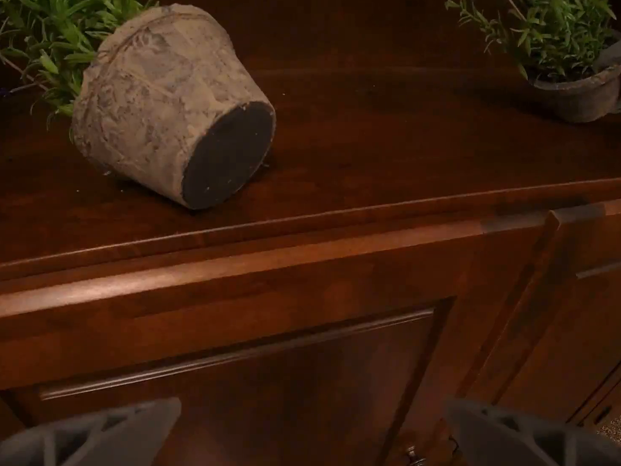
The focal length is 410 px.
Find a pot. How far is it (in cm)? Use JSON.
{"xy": [169, 112], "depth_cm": 16.8}
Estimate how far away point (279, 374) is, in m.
0.280
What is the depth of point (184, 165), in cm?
17.6
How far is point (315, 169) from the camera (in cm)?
26.3
